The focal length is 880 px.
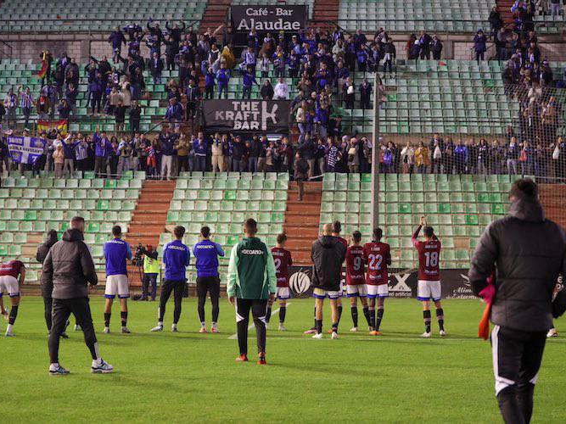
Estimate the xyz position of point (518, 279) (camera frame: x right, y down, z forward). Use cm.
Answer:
(180, 52, 678)

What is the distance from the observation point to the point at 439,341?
52.2 ft

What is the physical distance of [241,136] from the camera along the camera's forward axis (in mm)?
36140

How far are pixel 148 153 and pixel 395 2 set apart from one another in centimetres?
1839

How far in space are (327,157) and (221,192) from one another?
425cm

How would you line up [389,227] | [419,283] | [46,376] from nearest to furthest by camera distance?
[46,376], [419,283], [389,227]

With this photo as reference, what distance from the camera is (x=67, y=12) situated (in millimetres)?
47531

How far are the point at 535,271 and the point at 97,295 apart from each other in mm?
24459

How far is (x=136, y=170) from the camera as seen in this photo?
3547cm

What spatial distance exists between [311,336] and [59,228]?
1852cm

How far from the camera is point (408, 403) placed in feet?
31.2

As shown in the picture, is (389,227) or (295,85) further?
(295,85)

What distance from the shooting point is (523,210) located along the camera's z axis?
6.81 meters

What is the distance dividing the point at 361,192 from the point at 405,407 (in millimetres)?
24235

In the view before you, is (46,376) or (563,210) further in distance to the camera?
(563,210)

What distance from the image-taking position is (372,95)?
3761 cm

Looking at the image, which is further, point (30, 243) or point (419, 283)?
point (30, 243)

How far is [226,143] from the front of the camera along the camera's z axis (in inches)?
1378

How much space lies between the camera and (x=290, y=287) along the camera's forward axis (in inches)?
1140

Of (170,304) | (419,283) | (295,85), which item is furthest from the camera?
(295,85)

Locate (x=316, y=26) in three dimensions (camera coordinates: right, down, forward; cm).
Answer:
(170, -927, 4427)

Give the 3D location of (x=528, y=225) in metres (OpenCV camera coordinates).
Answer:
(1.89, 0.10, 6.84)

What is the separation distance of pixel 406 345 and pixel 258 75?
1030 inches
